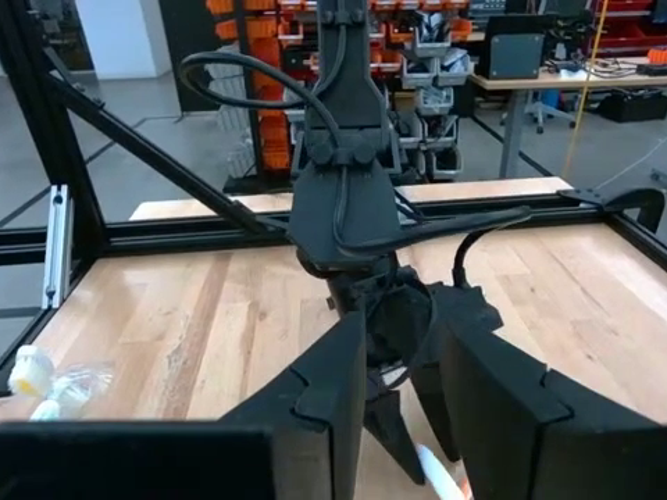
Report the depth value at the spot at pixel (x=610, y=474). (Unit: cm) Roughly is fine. 4 cm
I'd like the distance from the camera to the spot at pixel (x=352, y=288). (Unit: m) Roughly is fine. 0.31 m
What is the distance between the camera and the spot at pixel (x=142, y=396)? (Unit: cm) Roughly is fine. 41 cm
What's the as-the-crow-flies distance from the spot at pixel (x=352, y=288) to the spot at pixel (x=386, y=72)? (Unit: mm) 1946 mm
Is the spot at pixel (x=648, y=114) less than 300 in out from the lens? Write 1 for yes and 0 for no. 1
